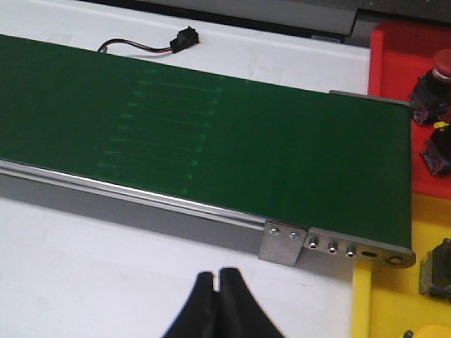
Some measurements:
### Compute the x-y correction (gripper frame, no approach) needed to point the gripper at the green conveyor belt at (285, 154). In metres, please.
right: 0.056, down: 0.024

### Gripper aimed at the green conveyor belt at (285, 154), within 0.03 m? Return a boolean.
False

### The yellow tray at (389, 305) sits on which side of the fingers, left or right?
right

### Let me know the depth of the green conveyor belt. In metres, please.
0.353

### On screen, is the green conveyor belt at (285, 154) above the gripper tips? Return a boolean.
True

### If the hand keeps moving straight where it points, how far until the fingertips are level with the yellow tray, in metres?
0.197

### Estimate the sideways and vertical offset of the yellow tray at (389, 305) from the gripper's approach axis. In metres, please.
right: 0.143, down: 0.144

